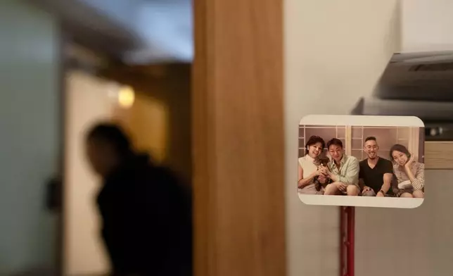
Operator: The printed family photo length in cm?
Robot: 10.8 centimetres end to end.
